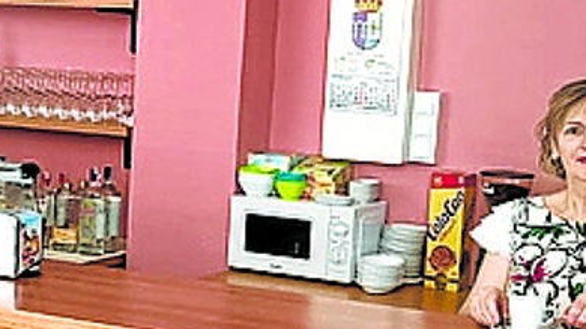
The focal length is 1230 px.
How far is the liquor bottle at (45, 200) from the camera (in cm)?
422.5
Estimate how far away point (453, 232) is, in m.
3.69
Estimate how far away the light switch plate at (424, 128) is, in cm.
389.3
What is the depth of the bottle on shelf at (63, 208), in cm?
420.7
